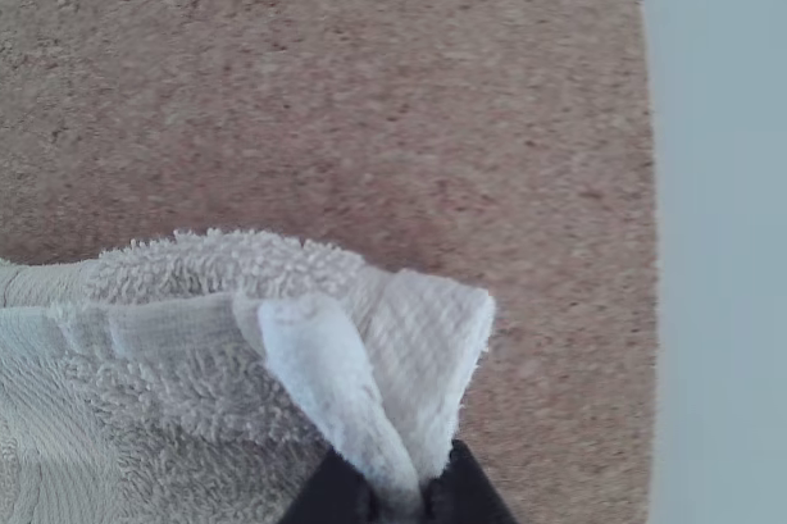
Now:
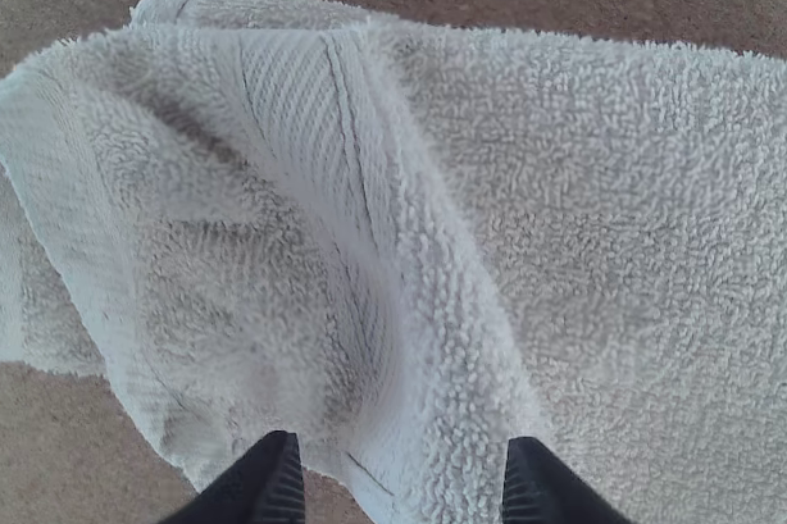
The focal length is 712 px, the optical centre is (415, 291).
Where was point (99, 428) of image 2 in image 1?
out of view
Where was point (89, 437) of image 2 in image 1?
out of view
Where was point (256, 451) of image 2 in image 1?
on the gripper
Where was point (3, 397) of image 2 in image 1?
out of view
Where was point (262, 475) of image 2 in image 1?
on the gripper
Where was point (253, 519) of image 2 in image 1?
on the gripper
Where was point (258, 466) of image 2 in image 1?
on the gripper
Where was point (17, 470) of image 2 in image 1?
out of view
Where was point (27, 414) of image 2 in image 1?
out of view
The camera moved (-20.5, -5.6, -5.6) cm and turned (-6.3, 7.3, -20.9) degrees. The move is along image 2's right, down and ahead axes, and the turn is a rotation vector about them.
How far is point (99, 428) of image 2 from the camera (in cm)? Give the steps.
Same point in image 1: out of view, so can't triangulate
Estimated depth ~ 19.1 cm
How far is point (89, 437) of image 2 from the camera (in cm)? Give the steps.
Same point in image 1: out of view, so can't triangulate
Estimated depth ~ 19.2 cm
